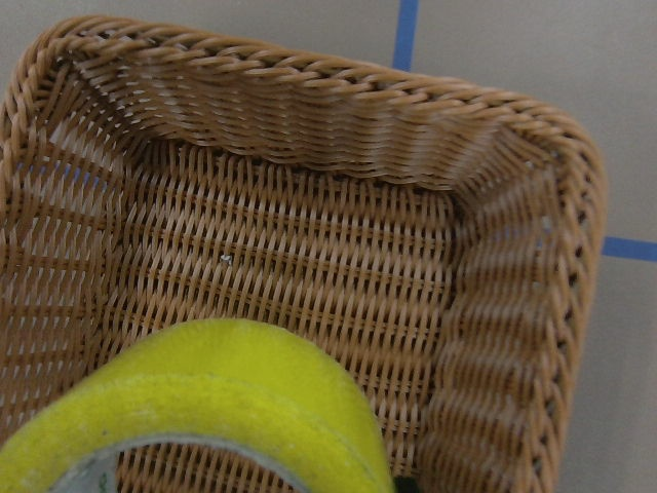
does the spot at (380, 289) sit closer to the lens than the spot at (267, 402) does
a: No
b: Yes
a

how far away is the spot at (171, 140) from the spot at (74, 272)
a: 23 millimeters
b: 83 millimeters
c: 44 millimeters
b

Estimate the camera's range to the spot at (74, 272).
a: 156 millimeters
b: 356 millimeters
c: 236 millimeters
c

Give me the depth of the spot at (610, 391).
a: 155 millimeters
b: 247 millimeters
b

distance from camera to the spot at (216, 462)?
a: 504 millimeters
b: 239 millimeters
b

